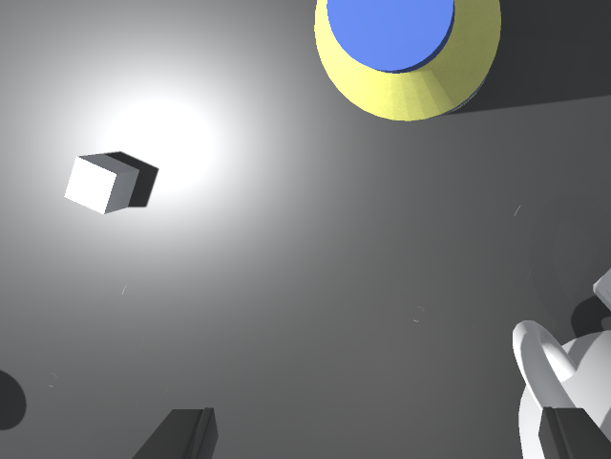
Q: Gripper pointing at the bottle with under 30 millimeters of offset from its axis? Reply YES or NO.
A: NO
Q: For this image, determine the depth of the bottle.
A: About 147 millimeters
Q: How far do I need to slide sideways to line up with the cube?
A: Left by 123 millimeters
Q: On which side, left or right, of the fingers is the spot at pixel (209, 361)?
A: Left
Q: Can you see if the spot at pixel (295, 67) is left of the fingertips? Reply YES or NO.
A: YES
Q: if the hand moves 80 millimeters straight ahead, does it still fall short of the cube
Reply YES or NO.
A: YES
